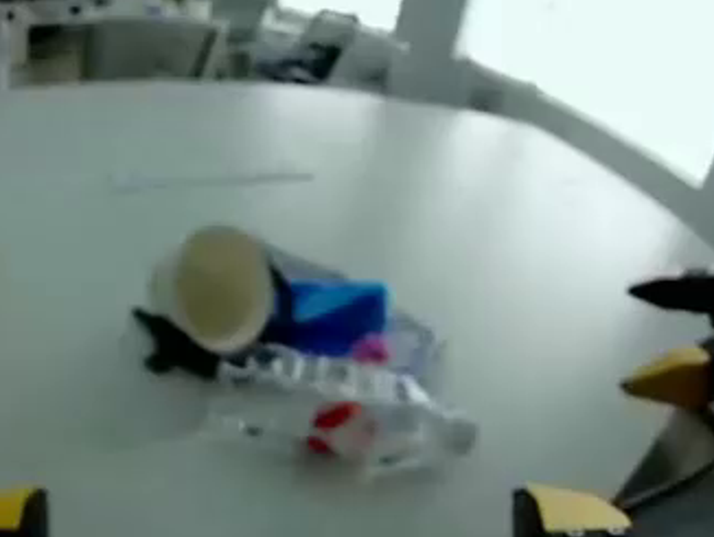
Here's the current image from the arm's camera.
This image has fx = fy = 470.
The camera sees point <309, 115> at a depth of 101 centimetres.
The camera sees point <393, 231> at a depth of 61 centimetres.
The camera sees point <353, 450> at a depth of 27 centimetres.
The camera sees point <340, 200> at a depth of 64 centimetres.
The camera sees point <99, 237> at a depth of 42 centimetres.
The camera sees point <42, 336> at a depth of 29 centimetres.
